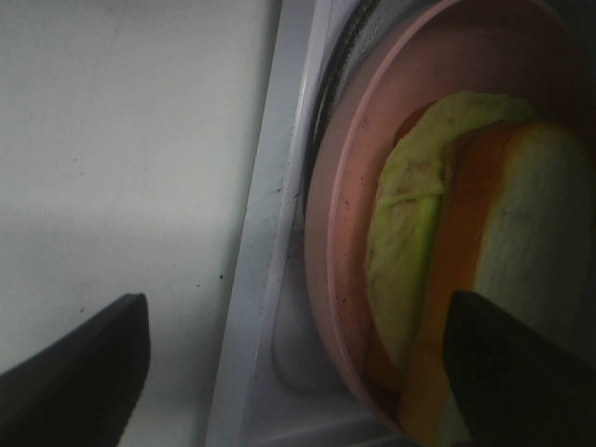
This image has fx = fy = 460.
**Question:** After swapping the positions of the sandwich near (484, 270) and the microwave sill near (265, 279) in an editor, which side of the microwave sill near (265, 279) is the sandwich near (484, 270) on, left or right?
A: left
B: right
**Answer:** A

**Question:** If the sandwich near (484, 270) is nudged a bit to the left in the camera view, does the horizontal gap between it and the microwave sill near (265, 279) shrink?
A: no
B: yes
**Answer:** B

